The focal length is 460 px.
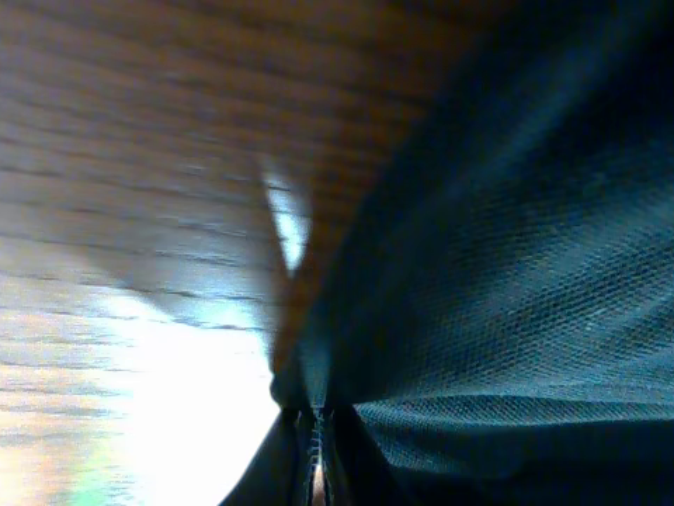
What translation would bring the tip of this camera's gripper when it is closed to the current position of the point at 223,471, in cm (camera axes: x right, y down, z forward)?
(-2.4, 2.2, 1.9)

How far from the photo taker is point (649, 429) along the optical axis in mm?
144

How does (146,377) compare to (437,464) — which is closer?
(146,377)

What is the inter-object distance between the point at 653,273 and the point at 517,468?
0.093 metres

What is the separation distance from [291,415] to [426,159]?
49 mm

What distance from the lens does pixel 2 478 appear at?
0.323 ft

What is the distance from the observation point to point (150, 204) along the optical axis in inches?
2.34

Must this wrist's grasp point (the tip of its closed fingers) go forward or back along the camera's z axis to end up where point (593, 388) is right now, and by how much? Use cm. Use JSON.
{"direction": "forward", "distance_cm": 2.1}

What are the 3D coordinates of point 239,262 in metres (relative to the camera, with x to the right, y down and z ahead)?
(-0.015, 0.001, 0.069)

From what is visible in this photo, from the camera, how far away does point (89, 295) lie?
6.8 cm

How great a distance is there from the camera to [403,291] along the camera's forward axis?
8.2 cm

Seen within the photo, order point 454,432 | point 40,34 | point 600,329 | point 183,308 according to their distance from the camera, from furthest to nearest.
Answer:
1. point 454,432
2. point 600,329
3. point 183,308
4. point 40,34

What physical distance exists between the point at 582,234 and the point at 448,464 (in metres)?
0.091

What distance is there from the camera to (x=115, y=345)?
0.076 m

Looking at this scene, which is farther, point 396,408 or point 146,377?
point 396,408

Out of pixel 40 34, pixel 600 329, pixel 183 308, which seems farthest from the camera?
pixel 600 329

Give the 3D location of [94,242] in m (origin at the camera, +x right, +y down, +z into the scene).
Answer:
(-0.034, -0.001, 0.062)

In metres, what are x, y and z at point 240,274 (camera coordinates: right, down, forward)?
(-0.015, 0.003, 0.071)

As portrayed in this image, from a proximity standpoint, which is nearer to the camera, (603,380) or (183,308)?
(183,308)

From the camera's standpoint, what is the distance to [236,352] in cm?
8.3

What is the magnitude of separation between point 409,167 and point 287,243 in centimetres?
2.1

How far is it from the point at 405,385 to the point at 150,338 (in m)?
0.053

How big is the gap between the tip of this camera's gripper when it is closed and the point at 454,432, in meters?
0.048

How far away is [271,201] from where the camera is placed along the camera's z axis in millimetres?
63

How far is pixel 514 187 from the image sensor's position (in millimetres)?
71

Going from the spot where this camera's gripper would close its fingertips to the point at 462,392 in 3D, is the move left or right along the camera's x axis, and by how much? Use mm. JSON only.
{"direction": "right", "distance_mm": 33}

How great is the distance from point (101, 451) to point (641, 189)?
4.57 inches
